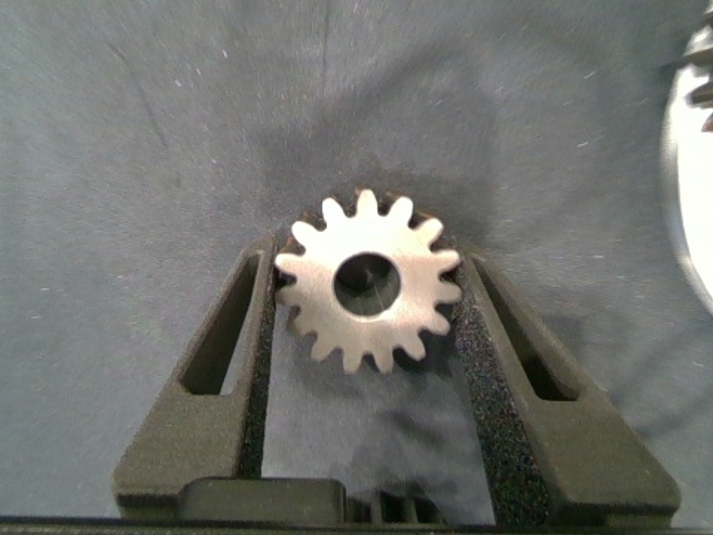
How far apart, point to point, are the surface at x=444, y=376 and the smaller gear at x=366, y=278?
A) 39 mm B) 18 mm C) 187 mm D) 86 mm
A) 39 mm
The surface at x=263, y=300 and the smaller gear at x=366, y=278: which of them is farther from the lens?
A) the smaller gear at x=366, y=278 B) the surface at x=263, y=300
A) the smaller gear at x=366, y=278
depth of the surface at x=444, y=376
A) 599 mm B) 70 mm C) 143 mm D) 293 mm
C) 143 mm
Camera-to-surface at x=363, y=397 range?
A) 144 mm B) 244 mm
A) 144 mm
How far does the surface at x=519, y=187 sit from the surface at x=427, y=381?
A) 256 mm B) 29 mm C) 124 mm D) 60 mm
D) 60 mm
